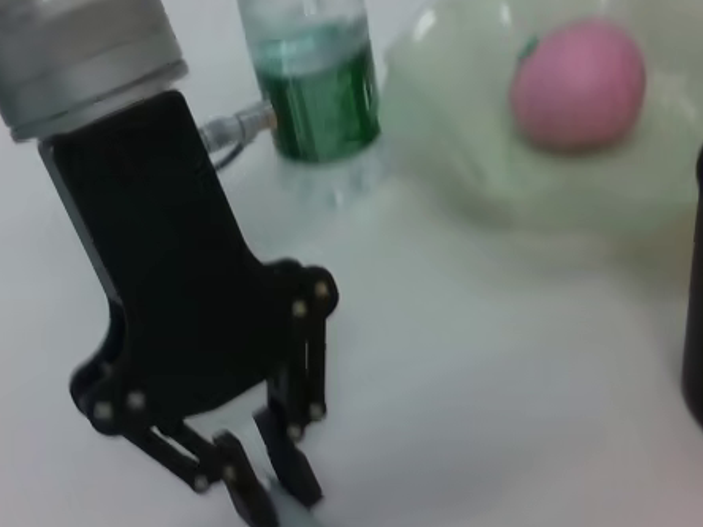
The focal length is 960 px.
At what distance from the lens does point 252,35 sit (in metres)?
0.445

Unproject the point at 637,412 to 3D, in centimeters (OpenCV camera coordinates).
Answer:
(11.0, 5.7, 38.1)

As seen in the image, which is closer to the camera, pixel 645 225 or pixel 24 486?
pixel 24 486

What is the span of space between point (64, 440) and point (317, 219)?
16.8cm

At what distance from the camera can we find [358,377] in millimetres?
414

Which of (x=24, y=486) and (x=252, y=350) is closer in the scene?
(x=252, y=350)

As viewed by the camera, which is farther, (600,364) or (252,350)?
(600,364)

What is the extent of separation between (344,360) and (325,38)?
14.7cm

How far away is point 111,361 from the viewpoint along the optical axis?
0.918 ft

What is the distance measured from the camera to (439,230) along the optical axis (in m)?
0.476

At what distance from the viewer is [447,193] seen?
0.496 meters

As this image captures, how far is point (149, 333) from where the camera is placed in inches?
10.84

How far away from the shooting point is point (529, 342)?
41.4 centimetres

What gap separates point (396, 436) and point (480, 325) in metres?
0.068

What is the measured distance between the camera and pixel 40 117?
242mm

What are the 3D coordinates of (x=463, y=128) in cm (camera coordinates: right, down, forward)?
(6.0, -7.3, 51.7)

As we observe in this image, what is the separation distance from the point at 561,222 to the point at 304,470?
0.195 meters

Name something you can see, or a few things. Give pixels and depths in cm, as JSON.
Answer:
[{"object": "pale green fruit plate", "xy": [581, 185], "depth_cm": 47.8}, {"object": "pink peach", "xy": [577, 83], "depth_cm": 46.5}]
